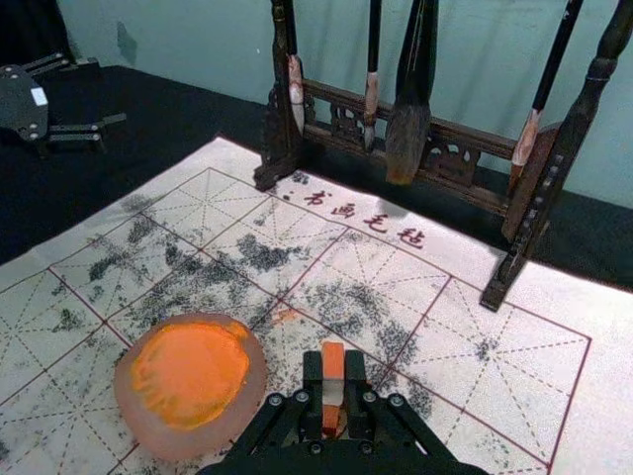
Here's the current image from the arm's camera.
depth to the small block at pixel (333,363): 15.0 centimeters.
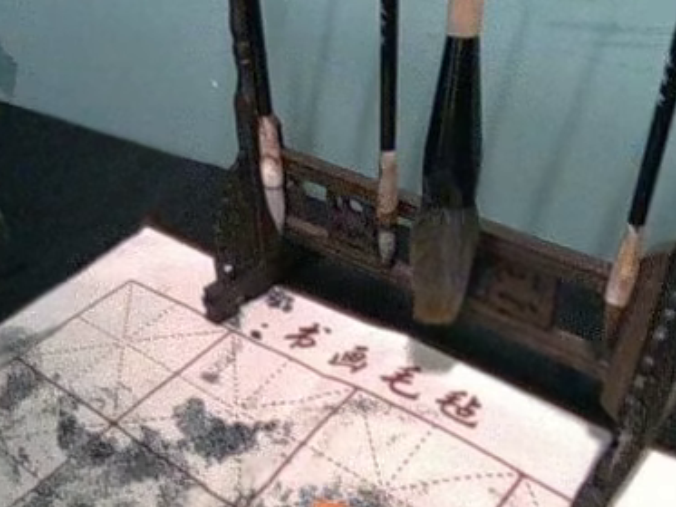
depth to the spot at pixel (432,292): 34.3 centimeters.
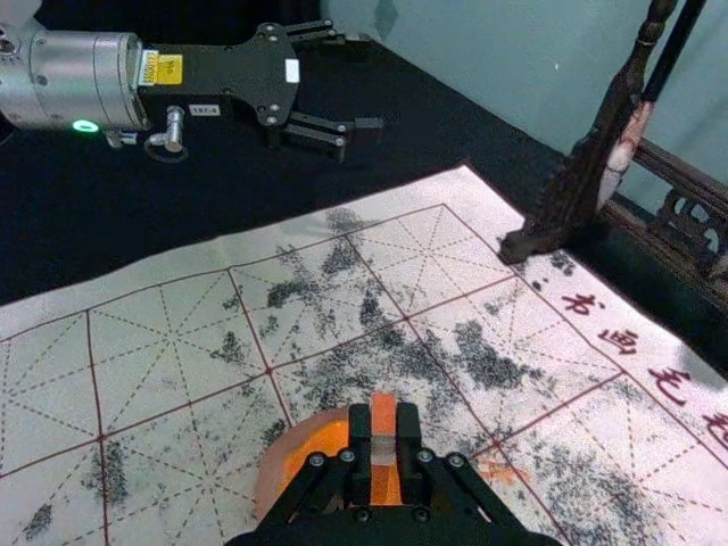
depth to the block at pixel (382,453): 15.6 centimeters.
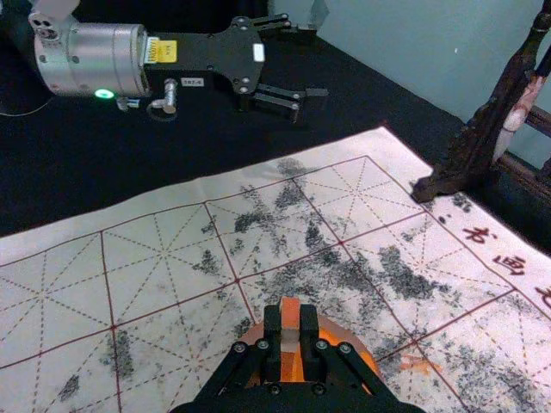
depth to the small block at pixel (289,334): 15.7 centimeters.
